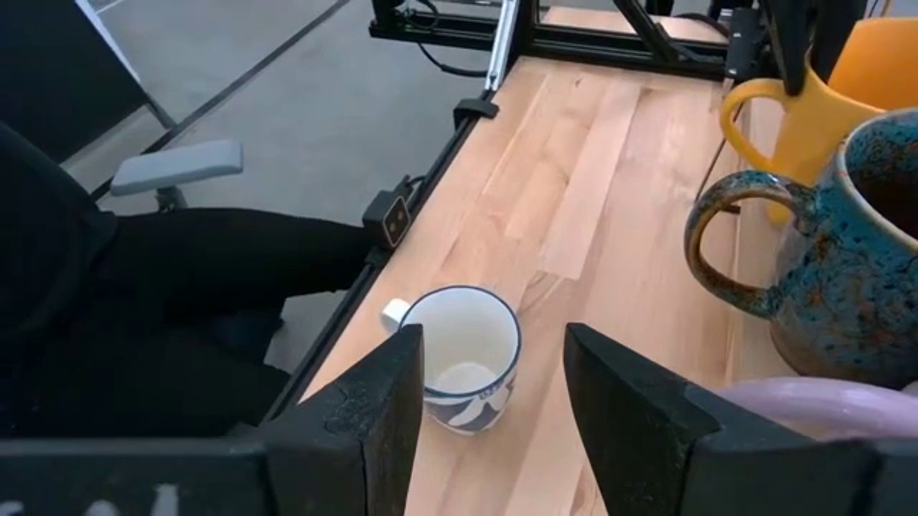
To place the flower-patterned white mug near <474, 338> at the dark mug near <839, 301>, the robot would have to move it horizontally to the right in the image.
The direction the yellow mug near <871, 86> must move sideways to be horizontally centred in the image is left.
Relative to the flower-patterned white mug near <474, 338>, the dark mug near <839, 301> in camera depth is closer.
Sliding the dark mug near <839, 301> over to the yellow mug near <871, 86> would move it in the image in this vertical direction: up.
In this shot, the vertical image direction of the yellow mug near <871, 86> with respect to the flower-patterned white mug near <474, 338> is up.
